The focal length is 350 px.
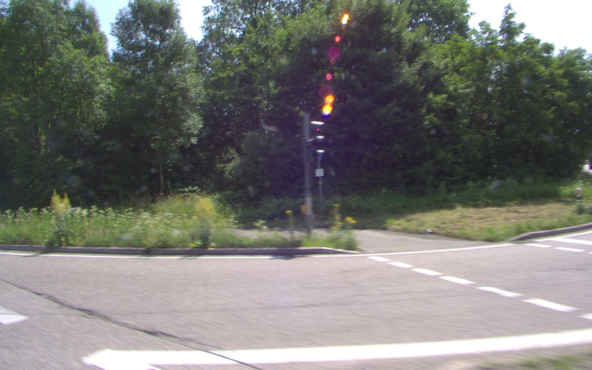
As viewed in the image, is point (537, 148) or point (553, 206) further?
point (537, 148)

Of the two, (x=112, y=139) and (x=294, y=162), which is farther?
(x=112, y=139)

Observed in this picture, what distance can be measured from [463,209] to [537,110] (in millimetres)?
11646

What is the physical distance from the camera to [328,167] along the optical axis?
1749 cm

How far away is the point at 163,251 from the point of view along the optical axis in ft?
27.1

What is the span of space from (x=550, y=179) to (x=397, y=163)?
10.5 metres

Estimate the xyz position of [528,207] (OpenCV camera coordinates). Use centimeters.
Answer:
(1064, 98, 1581)

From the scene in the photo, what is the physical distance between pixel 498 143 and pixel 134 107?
20006mm

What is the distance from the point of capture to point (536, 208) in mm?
14909

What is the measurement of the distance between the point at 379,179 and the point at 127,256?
12.5m

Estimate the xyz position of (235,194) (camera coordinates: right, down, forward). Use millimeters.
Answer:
(-2785, 406, 16162)

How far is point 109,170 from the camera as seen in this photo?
704 inches

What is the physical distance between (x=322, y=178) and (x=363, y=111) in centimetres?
410

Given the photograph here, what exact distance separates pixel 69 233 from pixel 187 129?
31.6 feet

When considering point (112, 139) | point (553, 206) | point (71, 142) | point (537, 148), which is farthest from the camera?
point (537, 148)

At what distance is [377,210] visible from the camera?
14070mm

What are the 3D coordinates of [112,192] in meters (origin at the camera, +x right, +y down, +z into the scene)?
(-9.38, 0.38, 18.07)

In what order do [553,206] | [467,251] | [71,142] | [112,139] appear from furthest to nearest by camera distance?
[112,139] → [71,142] → [553,206] → [467,251]

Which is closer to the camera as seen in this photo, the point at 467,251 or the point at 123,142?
the point at 467,251

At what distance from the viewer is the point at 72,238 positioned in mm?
8889

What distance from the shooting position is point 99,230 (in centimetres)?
914

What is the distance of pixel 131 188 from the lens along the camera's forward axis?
18.1 m

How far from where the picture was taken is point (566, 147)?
21.7 metres
